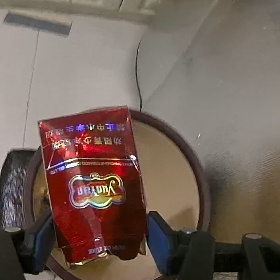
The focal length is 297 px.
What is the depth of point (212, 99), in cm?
51.7
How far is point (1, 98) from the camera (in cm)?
89.5
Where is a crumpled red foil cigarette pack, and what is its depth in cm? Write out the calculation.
Pixel: (94, 191)
Endpoints: (48, 194), (141, 180)
Apparent size = sqrt((141 - 48)^2 + (194 - 180)^2) = 94 px
True size ≈ 4.8 cm
Depth = focal length * true size / apparent size = 297 * 4.8 / 94 = 15.2 cm
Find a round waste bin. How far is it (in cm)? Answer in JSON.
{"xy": [198, 176], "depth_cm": 39.8}
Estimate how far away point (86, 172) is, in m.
0.149
